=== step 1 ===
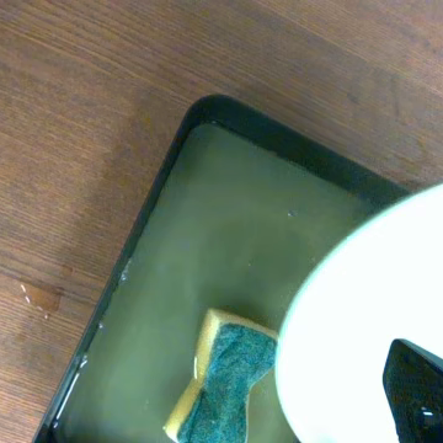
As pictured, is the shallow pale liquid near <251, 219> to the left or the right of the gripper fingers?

right

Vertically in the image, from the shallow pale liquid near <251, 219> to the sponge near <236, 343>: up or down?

down

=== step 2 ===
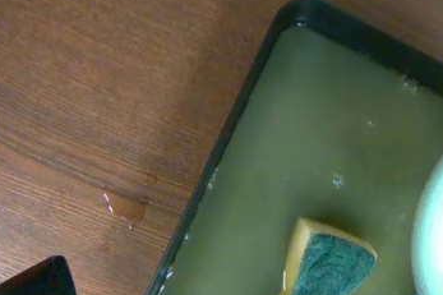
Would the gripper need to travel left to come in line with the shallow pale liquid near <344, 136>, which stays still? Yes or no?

no

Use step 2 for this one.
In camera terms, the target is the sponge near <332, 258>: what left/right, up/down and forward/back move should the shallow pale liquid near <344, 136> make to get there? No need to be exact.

left: 1 centimetre, down: 8 centimetres and back: 4 centimetres

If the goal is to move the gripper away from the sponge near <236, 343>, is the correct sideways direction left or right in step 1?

left

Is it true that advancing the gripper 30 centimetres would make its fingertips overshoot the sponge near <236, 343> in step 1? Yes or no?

yes

